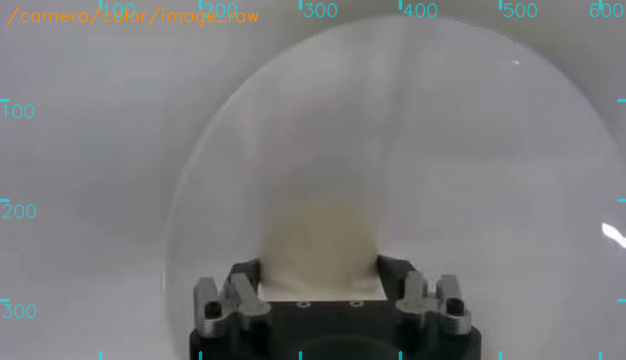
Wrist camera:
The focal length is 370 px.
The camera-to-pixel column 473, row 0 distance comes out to 25.6 centimeters.
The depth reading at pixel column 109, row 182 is 22.8 centimeters.
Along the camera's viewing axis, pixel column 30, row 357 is 22.4 centimeters out.
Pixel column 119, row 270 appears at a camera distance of 23.0 centimeters.
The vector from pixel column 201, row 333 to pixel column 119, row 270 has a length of 11.8 centimeters.
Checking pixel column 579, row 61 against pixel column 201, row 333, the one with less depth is pixel column 201, row 333.
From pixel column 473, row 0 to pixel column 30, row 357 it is 37.5 centimeters.
